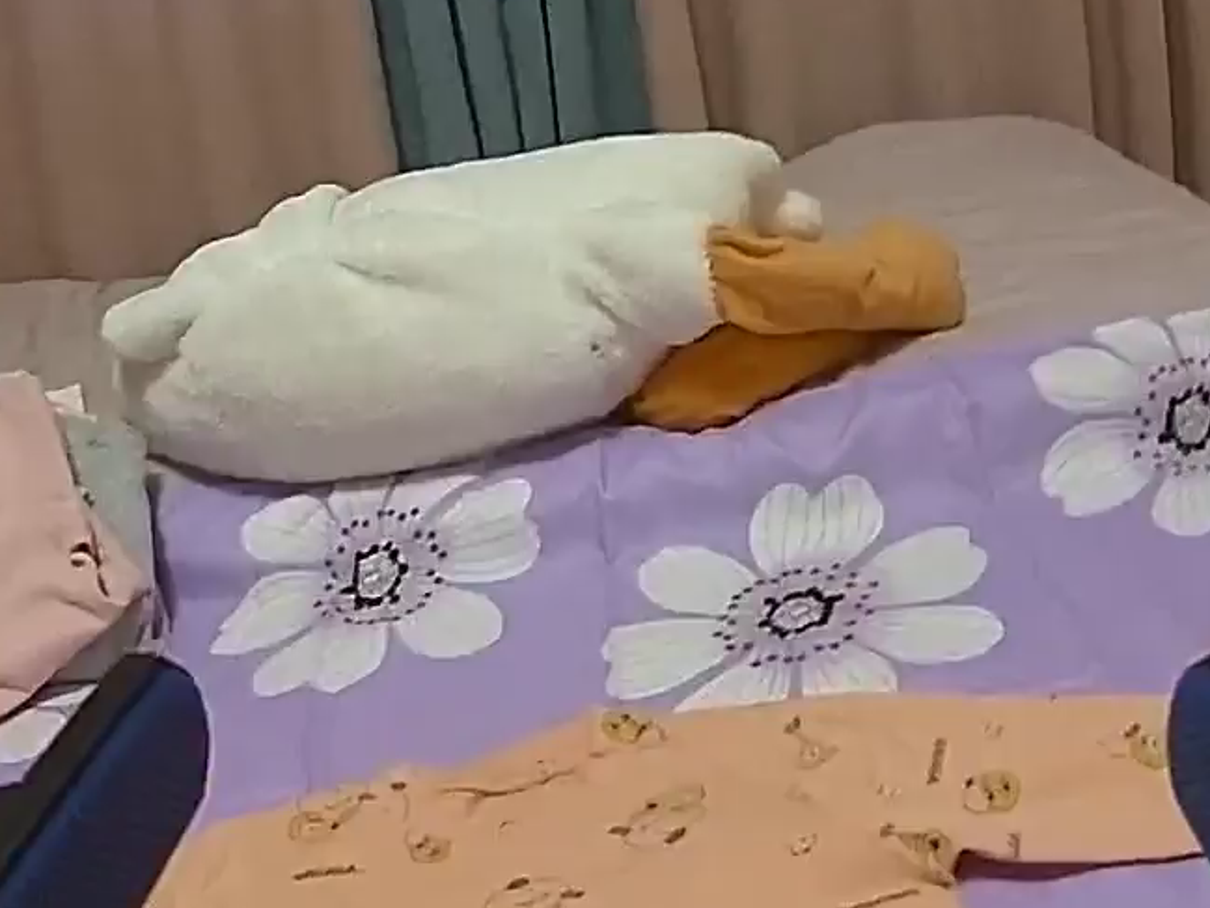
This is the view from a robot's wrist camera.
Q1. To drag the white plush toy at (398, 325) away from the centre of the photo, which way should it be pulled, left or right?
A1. Left

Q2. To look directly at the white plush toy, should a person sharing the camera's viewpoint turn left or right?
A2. Left

